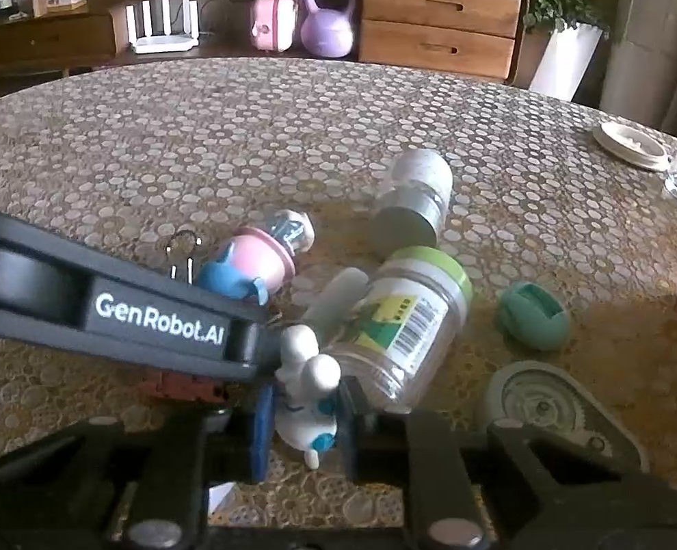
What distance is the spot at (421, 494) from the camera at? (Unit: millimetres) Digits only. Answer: 66
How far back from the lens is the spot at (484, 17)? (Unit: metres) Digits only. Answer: 1.410
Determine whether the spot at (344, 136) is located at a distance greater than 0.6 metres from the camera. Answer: no
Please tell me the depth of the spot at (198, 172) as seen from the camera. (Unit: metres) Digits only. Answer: 0.345
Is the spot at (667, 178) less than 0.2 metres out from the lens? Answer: no
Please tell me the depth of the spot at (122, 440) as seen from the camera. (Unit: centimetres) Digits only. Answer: 8.0
